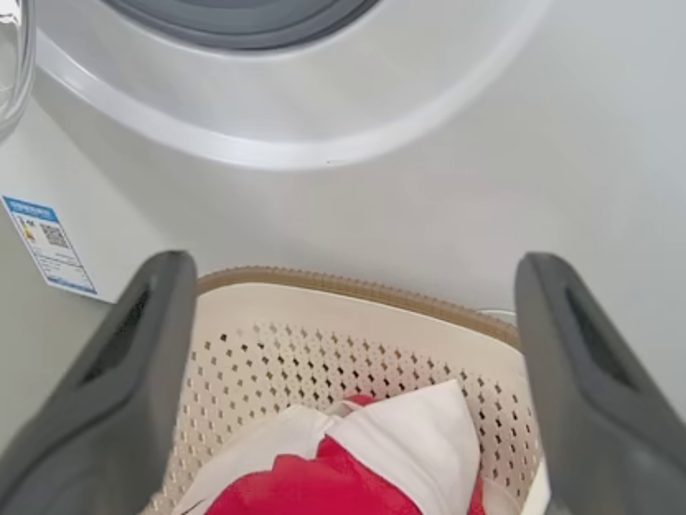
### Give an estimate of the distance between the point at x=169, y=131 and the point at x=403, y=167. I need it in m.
0.188 m

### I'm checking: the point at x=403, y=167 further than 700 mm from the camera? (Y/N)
N

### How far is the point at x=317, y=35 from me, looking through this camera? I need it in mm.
484 mm

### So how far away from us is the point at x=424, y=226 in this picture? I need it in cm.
51.6 cm

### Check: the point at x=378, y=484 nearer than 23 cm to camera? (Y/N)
N

